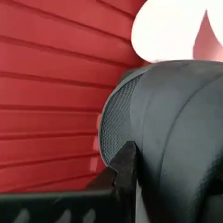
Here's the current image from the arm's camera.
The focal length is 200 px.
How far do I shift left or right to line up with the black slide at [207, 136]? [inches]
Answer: Right 0.6 in.
